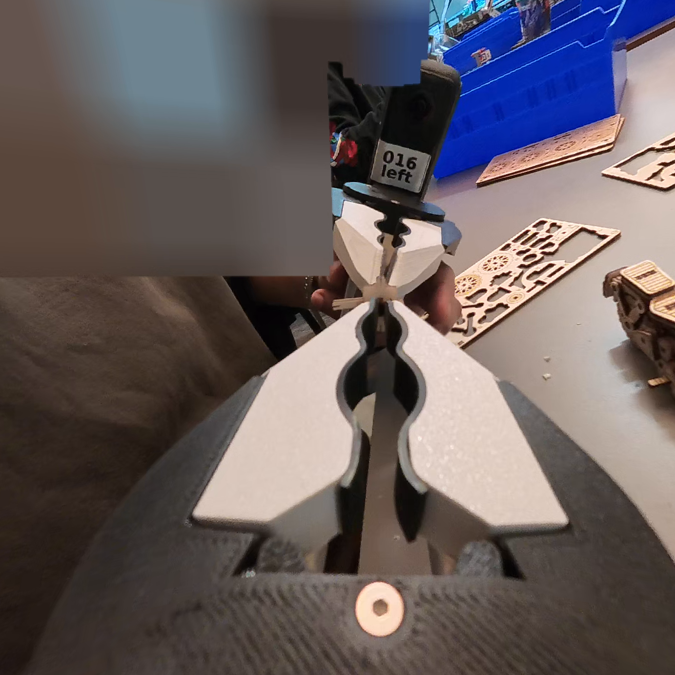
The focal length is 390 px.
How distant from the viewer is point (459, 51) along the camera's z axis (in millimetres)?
1393

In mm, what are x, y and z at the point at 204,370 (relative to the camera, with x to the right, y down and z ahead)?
(-95, 24, 303)

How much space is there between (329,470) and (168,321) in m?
0.243

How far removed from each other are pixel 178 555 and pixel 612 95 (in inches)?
24.47

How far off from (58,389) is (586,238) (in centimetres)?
37.1

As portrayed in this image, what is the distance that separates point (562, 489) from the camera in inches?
2.56

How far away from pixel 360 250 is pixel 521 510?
0.136 metres

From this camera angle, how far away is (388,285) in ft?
0.529

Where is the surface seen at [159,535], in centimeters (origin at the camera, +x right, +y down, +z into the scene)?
(-2.7, 3.1, 6.6)

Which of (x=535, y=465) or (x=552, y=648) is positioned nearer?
(x=552, y=648)

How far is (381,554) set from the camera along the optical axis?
0.200m

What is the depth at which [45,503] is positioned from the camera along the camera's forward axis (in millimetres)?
178

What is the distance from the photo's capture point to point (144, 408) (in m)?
0.236

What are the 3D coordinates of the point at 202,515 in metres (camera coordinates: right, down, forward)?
(-0.022, 0.029, 0.068)

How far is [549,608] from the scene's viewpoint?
0.047 meters

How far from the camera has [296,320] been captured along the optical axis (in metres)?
0.521

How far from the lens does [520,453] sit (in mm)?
72

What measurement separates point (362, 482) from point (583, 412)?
134mm

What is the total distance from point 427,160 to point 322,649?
0.922 feet
